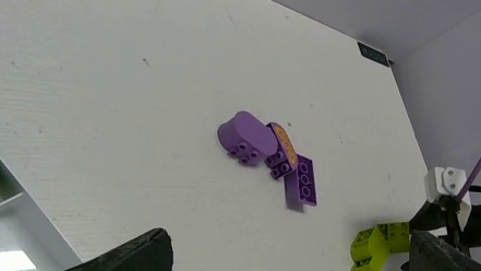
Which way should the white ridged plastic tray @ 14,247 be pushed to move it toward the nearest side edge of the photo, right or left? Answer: left
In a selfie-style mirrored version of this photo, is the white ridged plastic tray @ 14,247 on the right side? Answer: yes
